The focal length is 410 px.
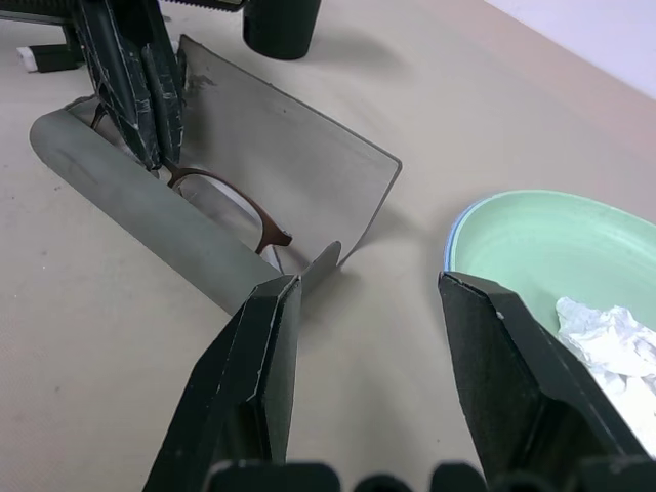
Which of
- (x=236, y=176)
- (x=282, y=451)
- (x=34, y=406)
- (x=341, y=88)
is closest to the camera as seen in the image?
(x=282, y=451)

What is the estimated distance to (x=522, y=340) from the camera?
0.07 m

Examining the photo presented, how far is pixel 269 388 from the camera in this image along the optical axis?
6.6 cm

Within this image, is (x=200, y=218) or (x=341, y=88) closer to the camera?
(x=200, y=218)

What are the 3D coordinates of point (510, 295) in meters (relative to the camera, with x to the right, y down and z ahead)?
(0.037, 0.010, 0.079)

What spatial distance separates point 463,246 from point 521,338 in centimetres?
15.0

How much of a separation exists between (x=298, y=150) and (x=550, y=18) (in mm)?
484

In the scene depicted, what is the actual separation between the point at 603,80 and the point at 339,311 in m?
0.53

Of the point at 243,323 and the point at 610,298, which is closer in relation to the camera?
the point at 243,323

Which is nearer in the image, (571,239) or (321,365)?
(321,365)

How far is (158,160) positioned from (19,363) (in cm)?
9.5

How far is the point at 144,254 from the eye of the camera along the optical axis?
18.4 cm

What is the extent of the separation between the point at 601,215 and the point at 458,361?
0.744ft

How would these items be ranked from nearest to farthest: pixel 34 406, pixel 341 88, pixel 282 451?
pixel 282 451, pixel 34 406, pixel 341 88

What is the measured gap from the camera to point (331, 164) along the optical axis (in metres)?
0.18

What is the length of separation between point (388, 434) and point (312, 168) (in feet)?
0.39

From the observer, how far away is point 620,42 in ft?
1.54

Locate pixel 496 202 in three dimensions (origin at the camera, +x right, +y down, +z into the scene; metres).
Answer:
(0.102, -0.026, 0.235)

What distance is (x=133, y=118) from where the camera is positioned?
16.1 cm

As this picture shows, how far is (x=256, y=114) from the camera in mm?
192

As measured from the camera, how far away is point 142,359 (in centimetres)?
15.6

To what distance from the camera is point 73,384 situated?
5.68 inches

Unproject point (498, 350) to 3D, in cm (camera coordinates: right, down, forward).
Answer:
(3.1, 1.8, 7.1)
